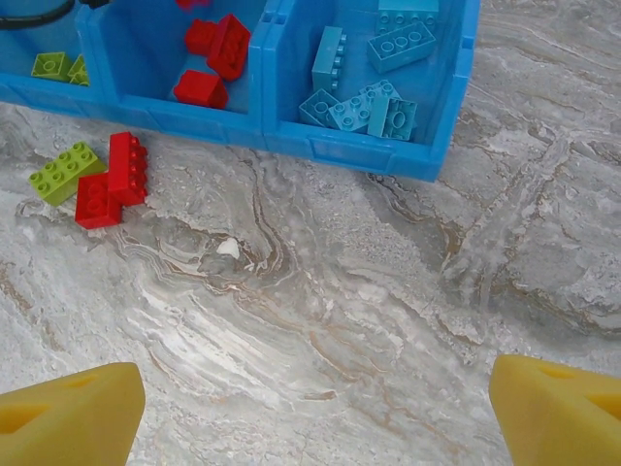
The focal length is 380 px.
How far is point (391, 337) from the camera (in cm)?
30.6
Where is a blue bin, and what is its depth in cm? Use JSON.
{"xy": [130, 43], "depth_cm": 34.8}
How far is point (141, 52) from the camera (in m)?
0.363
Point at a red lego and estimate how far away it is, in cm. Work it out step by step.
Location: (199, 87)
Edges: (179, 84), (227, 94)
Apparent size = √((227 − 179)² + (94 − 84)²) = 49 px
Real size ≈ 4.8 cm
Depth = focal length × real size / apparent size = 380 × 4.8 / 49 = 37.2 cm
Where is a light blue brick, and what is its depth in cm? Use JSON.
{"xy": [313, 111], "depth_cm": 37.4}
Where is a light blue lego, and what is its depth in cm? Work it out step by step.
Location: (395, 49)
Edges: (369, 59), (433, 35)
Apparent size = √((433 − 369)² + (59 − 35)²) = 68 px
Real size ≈ 7.1 cm
Depth = focal length × real size / apparent size = 380 × 7.1 / 68 = 39.7 cm
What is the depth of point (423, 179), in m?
0.325
